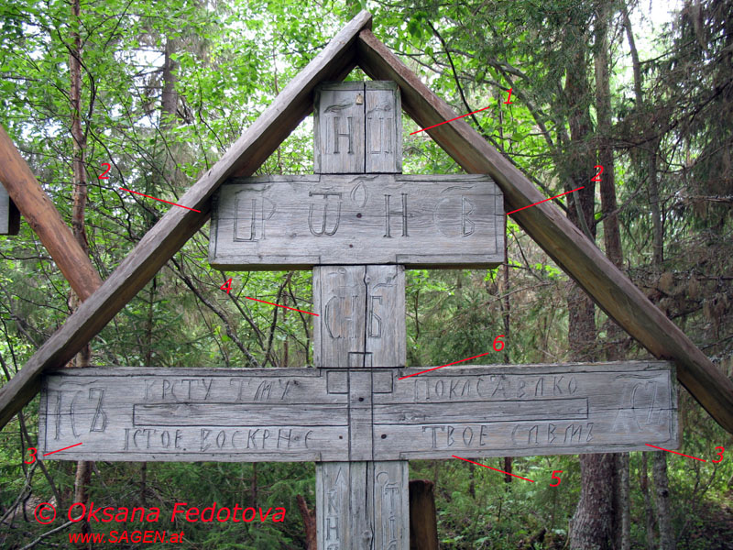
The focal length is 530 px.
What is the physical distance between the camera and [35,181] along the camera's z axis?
241 cm

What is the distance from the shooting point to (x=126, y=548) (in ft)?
15.1

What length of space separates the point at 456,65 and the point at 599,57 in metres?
2.17

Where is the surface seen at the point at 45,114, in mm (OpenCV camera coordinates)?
(-3080, -1542, 5113)

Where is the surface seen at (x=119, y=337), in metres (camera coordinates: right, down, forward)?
(-2.28, 0.58, 4.93)

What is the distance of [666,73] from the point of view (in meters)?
4.34

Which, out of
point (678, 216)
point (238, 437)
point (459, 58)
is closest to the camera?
point (238, 437)

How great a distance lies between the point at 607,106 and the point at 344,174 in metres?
3.65

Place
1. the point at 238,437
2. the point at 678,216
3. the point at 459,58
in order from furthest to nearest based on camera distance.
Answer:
the point at 459,58
the point at 678,216
the point at 238,437

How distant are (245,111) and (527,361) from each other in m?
5.34

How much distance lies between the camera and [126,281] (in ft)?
6.98

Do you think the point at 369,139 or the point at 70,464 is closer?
the point at 369,139

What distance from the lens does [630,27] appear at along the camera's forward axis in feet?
16.5

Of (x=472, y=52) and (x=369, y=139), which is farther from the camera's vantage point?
(x=472, y=52)

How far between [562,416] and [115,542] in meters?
3.84

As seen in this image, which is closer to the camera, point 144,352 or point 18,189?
point 18,189

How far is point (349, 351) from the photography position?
224 cm

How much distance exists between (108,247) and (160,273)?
62cm

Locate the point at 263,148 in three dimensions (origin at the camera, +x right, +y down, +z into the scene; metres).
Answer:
(-0.47, -0.58, 2.42)

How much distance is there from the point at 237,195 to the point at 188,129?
4.69m

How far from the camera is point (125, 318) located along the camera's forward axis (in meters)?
6.21

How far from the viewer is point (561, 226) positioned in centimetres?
222

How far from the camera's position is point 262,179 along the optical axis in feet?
7.49
